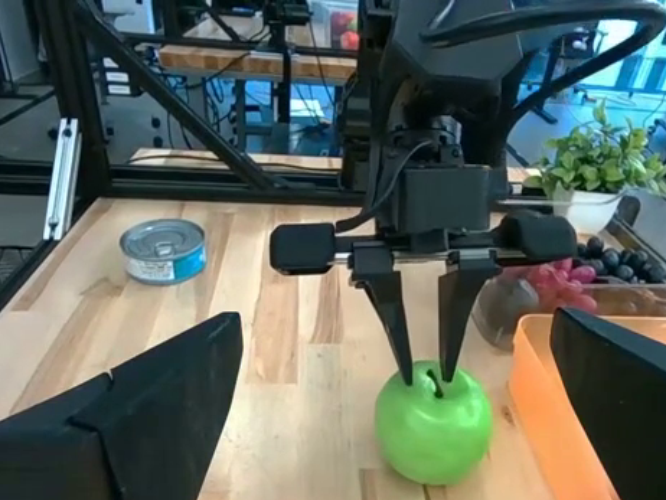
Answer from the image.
Report fingertip-to-green apple seen at <434, 420> range.
Answer:
203 millimeters.
How far ahead along the tool axis is the can from the TCP?
Answer:
369 millimeters.
Which way, and how far, should the hand shift sideways to be centered on the can?
Answer:
224 millimeters left.
